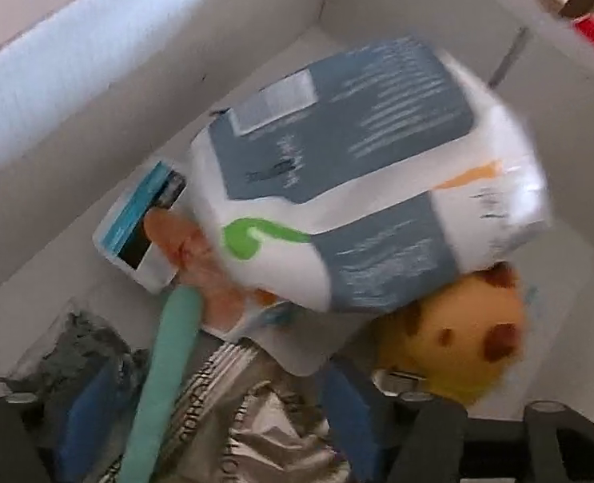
<question>Please report the distance between the lens and pixel [265, 256].
a) 10.5 cm
b) 17.8 cm</question>
<answer>b)</answer>
<question>Find out if pixel [397, 383] is farther than 42 cm from the camera
a) Yes
b) No</question>
<answer>b)</answer>
<question>Can you tell how far pixel [445, 447] is from the camera?
a) 4.4 cm
b) 8.7 cm</question>
<answer>b)</answer>
